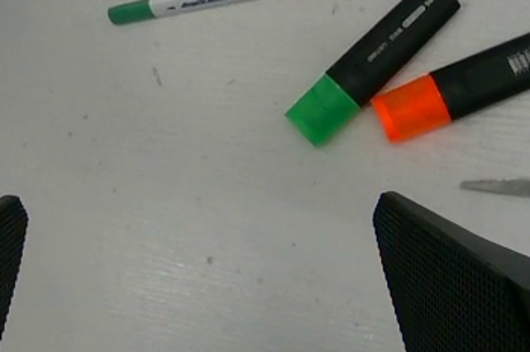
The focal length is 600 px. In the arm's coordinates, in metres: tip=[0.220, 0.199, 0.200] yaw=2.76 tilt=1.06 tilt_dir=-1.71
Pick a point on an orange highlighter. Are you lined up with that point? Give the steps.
Orange highlighter: at (486, 76)
Going straight down, the gripper lands at: (342, 199)
Offset right in the image ≈ 0.073 m
Offset up in the image ≈ 0.059 m
Image right, in the arm's axes = (cos(yaw), sin(yaw)) = (cos(2.76), sin(2.76)) = (-0.928, 0.372)
Image up, in the arm's axes = (-sin(yaw), cos(yaw)) = (-0.372, -0.928)
Move = offset right · image right + offset up · image up = 0.073 · (-0.928, 0.372) + 0.059 · (-0.372, -0.928) = (-0.090, -0.028) m
Goal = tip + move = (0.220, 0.199) + (-0.090, -0.028) = (0.130, 0.171) m
Length of the move = √((-0.090)² + (-0.028)²) = 0.094 m
Lined up (within 0.02 m)? 0.094 ≥ 0.02, so no
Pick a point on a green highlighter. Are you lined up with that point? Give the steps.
Green highlighter: at (375, 61)
Going straight down, the gripper lands at: (342, 199)
Offset right in the image ≈ 0.021 m
Offset up in the image ≈ 0.070 m
Image right, in the arm's axes = (cos(yaw), sin(yaw)) = (cos(2.76), sin(2.76)) = (-0.928, 0.372)
Image up, in the arm's axes = (-sin(yaw), cos(yaw)) = (-0.372, -0.928)
Move = offset right · image right + offset up · image up = 0.021 · (-0.928, 0.372) + 0.070 · (-0.372, -0.928) = (-0.046, -0.057) m
Goal = tip + move = (0.220, 0.199) + (-0.046, -0.057) = (0.174, 0.142) m
Length of the move = √((-0.046)² + (-0.057)²) = 0.073 m
Lined up (within 0.02 m)? 0.073 ≥ 0.02, so no
